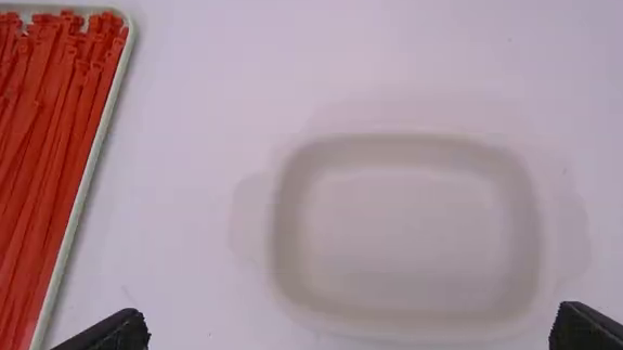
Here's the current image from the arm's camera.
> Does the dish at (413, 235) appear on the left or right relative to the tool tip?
right
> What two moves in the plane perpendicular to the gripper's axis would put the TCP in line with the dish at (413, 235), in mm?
right 48 mm, down 110 mm
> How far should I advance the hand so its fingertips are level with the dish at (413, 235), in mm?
201 mm
